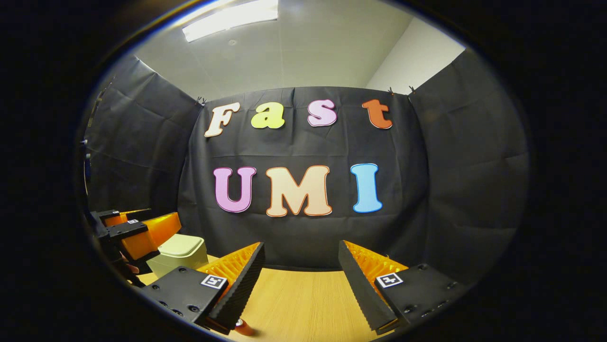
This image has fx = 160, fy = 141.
Query: Which one's nearer, the surface at (419, 231) or the surface at (172, 191)?
Result: the surface at (419, 231)
Query: Which one's nearer, the surface at (385, 244) or the surface at (381, 109)?
Result: the surface at (385, 244)
Query: 200 cm — is the surface at (317, 218) closer than that to the camera? Write 1 for yes and 0 for no.
Result: 1
Query: Work out how far the surface at (385, 244) is from the surface at (172, 191).
Result: about 146.7 cm
